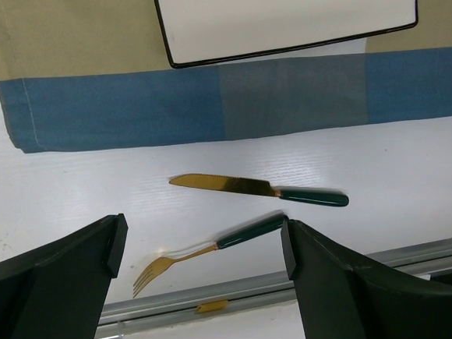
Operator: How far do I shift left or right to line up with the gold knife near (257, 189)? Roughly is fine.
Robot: 5cm right
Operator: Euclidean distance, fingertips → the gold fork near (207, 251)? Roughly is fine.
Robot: about 19cm
